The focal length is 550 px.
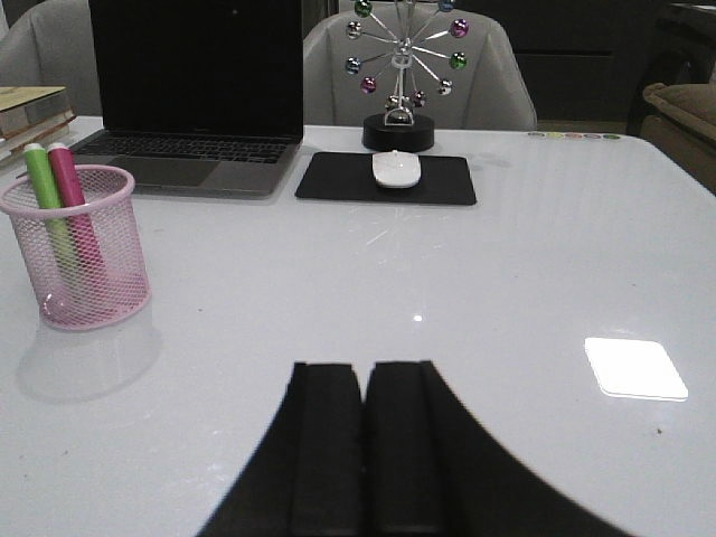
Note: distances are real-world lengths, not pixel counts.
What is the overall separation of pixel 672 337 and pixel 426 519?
40.7 cm

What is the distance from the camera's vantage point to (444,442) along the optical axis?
0.280ft

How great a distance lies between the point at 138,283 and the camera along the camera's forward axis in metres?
0.430

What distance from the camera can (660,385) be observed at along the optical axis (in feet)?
1.204

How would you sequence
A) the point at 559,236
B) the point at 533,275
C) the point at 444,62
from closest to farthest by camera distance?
1. the point at 533,275
2. the point at 559,236
3. the point at 444,62

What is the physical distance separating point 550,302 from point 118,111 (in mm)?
676

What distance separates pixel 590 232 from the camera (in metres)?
0.565

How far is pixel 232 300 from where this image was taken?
1.471ft

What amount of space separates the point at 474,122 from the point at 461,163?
27.3cm

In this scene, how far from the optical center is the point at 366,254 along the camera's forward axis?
0.518m

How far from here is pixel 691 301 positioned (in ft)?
1.491

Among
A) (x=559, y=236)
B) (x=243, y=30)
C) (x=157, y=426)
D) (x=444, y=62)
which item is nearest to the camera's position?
(x=157, y=426)

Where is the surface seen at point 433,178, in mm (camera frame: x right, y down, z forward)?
(99, -96, 690)

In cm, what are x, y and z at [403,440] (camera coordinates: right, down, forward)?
(0.8, 3.1, 9.1)

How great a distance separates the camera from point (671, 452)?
0.318 metres

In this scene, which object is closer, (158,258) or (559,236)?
(158,258)

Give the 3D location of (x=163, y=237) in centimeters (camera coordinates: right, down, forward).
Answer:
(-18.7, -1.7, 54.4)

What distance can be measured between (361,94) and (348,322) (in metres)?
0.704

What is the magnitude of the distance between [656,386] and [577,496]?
0.383 ft

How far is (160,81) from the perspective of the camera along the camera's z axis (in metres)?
0.797

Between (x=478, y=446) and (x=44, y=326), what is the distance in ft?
1.374

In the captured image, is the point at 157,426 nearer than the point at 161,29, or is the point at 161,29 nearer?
the point at 157,426

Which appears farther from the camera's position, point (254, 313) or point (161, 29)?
point (161, 29)
